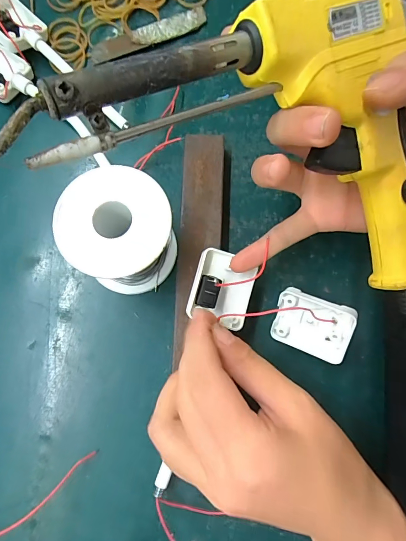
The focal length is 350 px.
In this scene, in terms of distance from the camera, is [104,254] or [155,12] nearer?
[104,254]

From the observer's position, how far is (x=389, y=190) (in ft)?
0.581

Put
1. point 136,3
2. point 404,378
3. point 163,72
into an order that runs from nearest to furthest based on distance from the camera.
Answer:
point 163,72
point 136,3
point 404,378

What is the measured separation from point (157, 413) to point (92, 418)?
74 mm

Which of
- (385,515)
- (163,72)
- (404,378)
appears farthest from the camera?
(404,378)

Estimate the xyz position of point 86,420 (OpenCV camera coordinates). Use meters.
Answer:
(-0.078, 0.101, 0.231)

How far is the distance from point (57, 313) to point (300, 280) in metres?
0.176

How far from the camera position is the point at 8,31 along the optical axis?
27.1 cm

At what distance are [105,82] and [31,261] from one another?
0.175 metres

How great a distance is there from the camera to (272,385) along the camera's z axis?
173 mm

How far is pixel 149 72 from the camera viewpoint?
124mm

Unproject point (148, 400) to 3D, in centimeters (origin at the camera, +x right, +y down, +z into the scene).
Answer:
(-3.8, 8.9, 23.7)

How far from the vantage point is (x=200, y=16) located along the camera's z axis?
29.4 centimetres

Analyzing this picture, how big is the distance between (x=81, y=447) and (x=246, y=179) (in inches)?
8.76

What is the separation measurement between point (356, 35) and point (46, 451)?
0.290 metres

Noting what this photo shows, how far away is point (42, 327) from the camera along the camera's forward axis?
0.243m

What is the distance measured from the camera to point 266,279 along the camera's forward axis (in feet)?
0.831

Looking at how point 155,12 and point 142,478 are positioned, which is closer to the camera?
point 142,478

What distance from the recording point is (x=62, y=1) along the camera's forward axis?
30.7 centimetres

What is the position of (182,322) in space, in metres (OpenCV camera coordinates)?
(-0.014, 0.035, 0.230)

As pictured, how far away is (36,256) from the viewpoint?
254 millimetres

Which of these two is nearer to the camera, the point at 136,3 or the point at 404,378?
the point at 136,3
